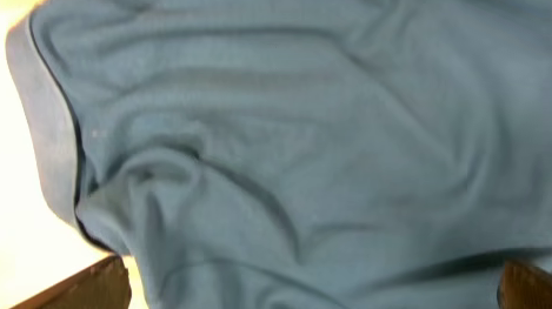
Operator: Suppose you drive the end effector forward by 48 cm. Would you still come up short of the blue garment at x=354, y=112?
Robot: No.
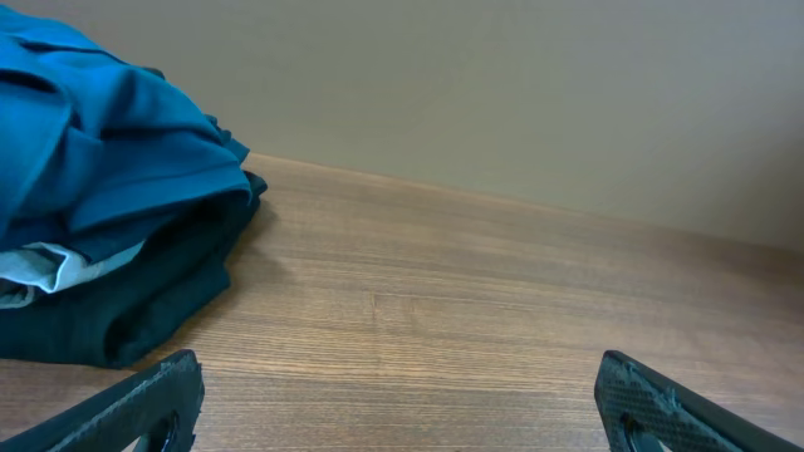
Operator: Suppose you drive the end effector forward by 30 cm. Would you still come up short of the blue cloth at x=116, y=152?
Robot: No.
